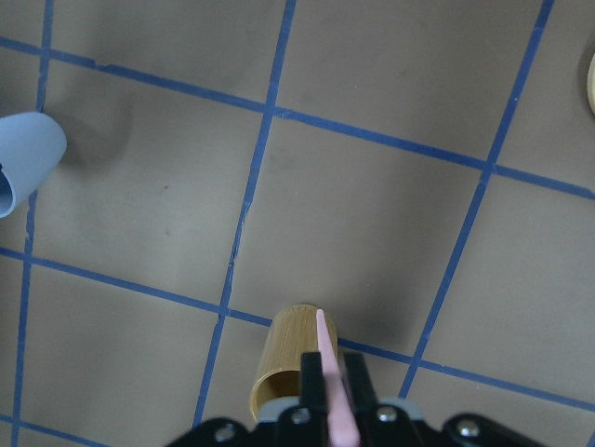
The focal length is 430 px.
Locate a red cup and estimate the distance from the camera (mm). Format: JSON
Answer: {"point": null, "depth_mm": null}
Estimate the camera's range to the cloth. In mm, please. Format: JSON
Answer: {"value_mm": null}
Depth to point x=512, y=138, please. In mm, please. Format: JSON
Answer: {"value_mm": 440}
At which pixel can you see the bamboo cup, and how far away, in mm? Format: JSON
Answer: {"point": [289, 368], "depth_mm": 384}
